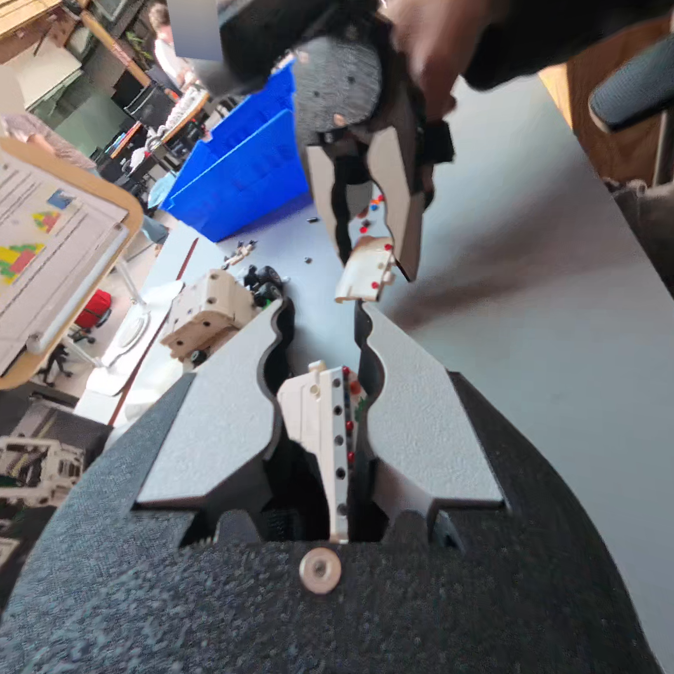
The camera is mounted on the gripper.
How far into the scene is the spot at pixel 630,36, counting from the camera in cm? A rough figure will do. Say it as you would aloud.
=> Sixty-one centimetres
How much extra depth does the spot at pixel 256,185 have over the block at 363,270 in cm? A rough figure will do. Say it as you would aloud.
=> Twenty-three centimetres
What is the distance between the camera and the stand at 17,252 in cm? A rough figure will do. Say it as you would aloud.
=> Forty-three centimetres
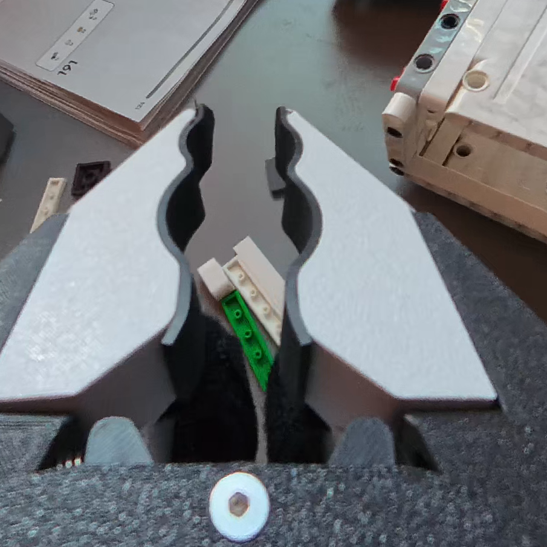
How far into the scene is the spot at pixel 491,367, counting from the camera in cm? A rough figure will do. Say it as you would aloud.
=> Seven centimetres
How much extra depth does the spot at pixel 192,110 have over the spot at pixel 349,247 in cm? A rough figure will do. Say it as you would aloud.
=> Three centimetres
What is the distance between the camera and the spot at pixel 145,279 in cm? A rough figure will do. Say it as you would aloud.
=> Eight centimetres
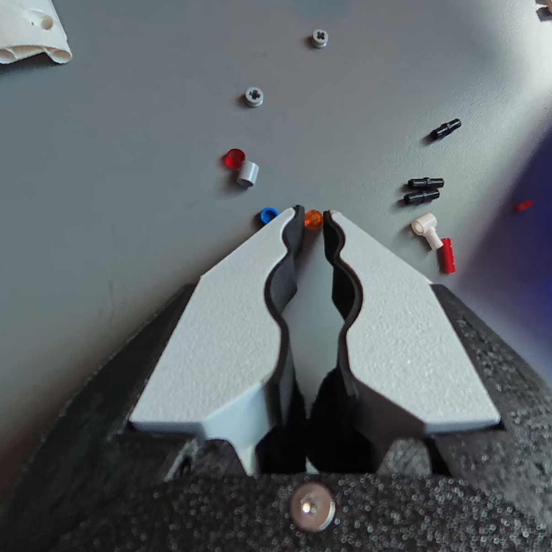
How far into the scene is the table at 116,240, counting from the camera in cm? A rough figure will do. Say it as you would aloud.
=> Fourteen centimetres
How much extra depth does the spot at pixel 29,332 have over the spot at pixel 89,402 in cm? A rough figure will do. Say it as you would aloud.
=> Six centimetres
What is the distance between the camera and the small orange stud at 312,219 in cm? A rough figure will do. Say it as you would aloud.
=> Fifteen centimetres
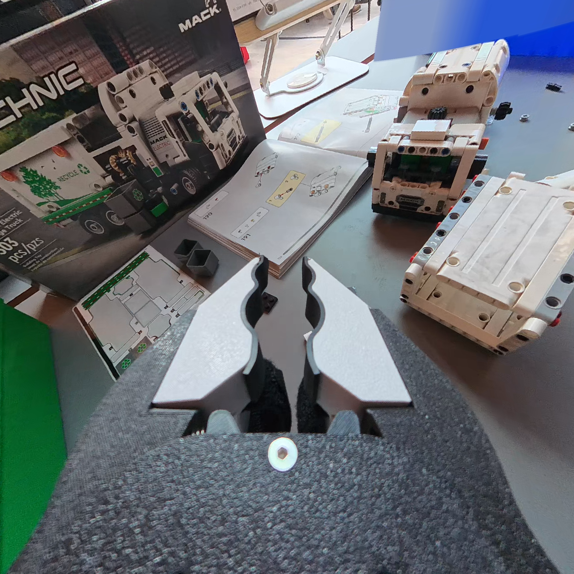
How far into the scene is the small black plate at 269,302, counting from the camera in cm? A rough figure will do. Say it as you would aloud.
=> Twenty-three centimetres
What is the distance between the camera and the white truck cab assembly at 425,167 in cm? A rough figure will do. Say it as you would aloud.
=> Twenty-one centimetres
